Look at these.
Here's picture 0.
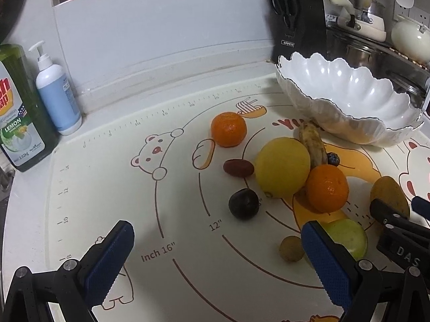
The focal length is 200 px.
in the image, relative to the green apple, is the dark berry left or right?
left
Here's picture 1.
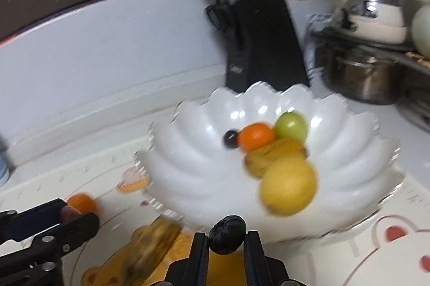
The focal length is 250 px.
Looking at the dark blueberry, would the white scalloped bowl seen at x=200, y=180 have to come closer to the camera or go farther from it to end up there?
closer
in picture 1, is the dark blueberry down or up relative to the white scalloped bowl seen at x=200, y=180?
down
